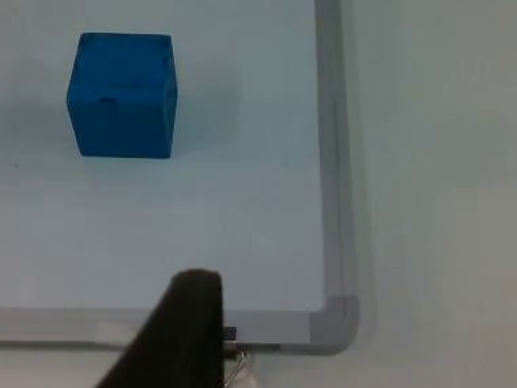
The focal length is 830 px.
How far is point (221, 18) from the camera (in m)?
0.529
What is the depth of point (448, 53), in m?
0.513
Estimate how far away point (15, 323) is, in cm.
39.9
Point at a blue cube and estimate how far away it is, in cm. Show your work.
Position in the image: (121, 95)
Endpoints: (120, 157), (124, 34)
Span in the image = sqrt((124 - 120)^2 + (157 - 34)^2) = 123 px
Actual span: about 6.7 cm
Depth = focal length * actual span / span in the image = 830 * 6.7 / 123 = 45.2 cm
